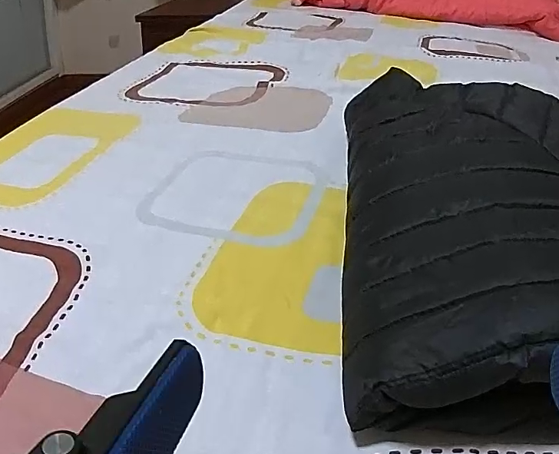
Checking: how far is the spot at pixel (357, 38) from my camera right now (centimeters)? 100.9 centimeters, roughly.
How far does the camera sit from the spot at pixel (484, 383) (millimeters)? 209 millimeters or so.
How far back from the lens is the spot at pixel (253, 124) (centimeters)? The depth is 60.3 centimeters.
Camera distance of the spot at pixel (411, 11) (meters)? Looks like 1.263 meters.
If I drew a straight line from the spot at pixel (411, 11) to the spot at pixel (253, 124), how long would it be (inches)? It comes to 36.4 inches.
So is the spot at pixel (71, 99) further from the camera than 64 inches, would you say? No
